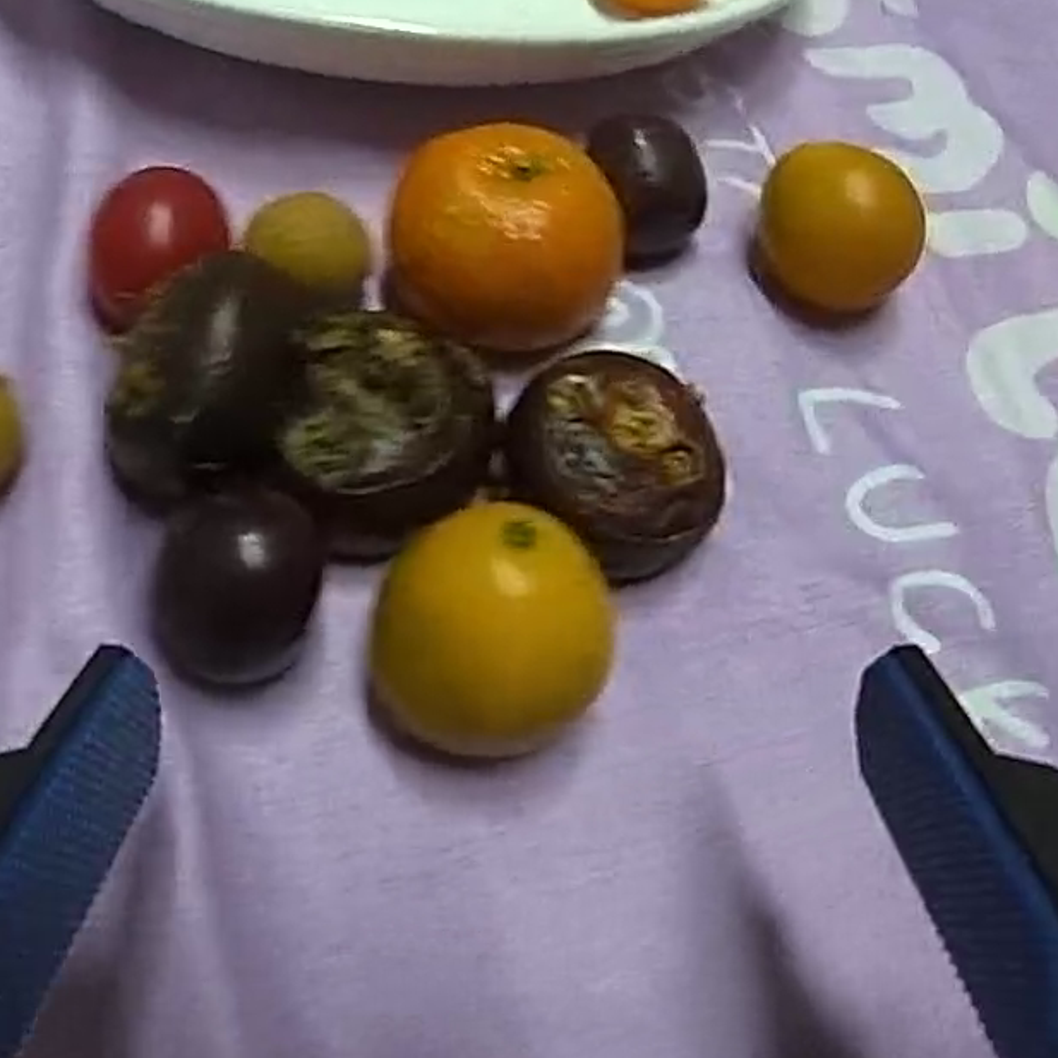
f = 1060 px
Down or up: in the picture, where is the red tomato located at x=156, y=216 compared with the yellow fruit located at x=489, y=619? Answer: up
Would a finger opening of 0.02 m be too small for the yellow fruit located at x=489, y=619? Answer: yes
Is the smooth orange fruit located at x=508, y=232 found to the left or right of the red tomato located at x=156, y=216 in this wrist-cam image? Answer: right
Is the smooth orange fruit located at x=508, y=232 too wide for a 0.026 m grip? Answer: yes
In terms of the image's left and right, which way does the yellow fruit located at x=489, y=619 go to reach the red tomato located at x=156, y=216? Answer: left
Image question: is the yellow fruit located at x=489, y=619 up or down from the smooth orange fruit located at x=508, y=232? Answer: down
